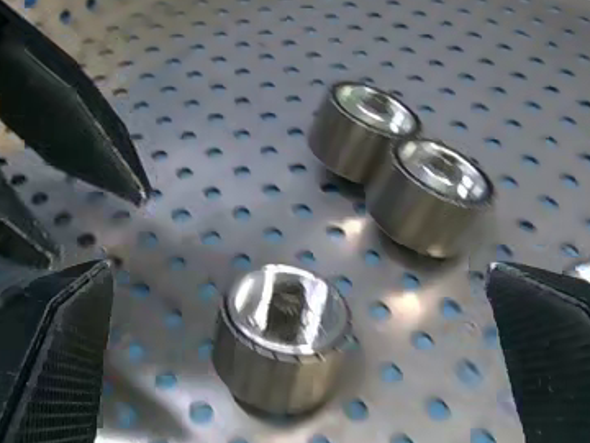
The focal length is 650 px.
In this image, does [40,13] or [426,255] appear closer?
[426,255]

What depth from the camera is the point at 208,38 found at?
0.960ft

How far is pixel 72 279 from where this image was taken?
8.7 centimetres

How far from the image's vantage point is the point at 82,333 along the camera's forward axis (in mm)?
85

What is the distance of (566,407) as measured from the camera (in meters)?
0.084

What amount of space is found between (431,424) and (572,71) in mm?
172

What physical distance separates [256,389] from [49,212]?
0.106 metres

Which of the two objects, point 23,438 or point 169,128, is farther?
point 169,128

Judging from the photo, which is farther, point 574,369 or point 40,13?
point 40,13

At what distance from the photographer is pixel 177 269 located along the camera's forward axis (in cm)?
21.2

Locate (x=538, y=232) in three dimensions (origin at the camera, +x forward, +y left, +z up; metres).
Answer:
(0.222, -0.080, -0.004)

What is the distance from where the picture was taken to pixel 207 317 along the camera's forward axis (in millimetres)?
199

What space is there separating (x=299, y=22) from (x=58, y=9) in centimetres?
11.0

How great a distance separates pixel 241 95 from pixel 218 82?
0.014 m

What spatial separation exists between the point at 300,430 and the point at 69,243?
0.334ft

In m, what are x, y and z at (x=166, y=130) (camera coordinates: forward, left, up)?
(0.253, 0.051, 0.036)

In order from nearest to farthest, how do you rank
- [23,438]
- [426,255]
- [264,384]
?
[23,438], [264,384], [426,255]

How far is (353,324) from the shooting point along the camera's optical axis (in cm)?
19.9

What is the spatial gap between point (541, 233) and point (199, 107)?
13.6 cm

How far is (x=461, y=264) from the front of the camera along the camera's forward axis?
21.3cm

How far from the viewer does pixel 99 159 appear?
0.166m

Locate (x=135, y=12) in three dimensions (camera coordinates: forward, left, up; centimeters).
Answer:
(30.9, 7.8, 10.2)

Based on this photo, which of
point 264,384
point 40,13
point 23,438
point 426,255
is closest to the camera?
point 23,438
